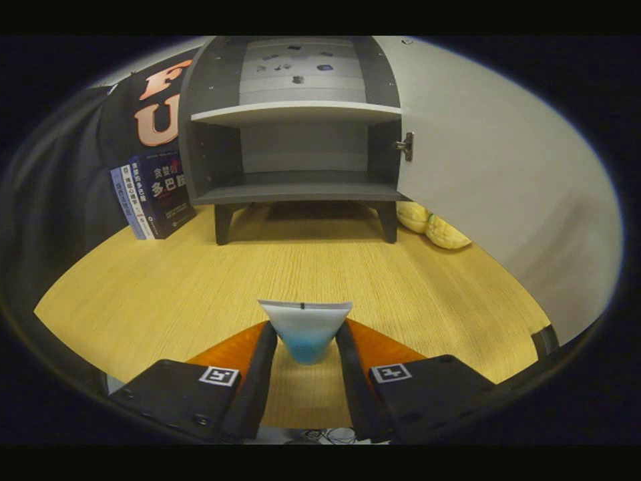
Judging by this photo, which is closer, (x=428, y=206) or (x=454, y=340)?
(x=454, y=340)

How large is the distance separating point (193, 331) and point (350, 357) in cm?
21.8

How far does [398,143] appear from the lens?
0.348 meters

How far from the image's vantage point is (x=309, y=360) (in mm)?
140

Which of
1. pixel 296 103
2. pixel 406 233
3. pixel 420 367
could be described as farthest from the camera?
pixel 406 233

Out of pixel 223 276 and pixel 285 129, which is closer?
pixel 223 276

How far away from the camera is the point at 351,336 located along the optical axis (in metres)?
0.116

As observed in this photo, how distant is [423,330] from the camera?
0.731 ft

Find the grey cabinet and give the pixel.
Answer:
(293,120)

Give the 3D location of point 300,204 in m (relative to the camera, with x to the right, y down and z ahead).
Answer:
(-0.052, -0.111, 0.584)

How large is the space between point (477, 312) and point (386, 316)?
0.476 ft

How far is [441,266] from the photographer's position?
34.2 cm

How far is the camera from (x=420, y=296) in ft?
0.915

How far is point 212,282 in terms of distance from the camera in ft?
0.989

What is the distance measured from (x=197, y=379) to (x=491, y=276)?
0.442m

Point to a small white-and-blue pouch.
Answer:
[305, 327]

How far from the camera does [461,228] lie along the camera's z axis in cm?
22.5

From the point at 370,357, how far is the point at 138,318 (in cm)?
31.5

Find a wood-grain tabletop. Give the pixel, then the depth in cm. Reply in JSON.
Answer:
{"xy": [139, 294], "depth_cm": 25.8}

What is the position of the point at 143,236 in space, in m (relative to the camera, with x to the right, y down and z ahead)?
(-0.451, -0.019, 0.426)
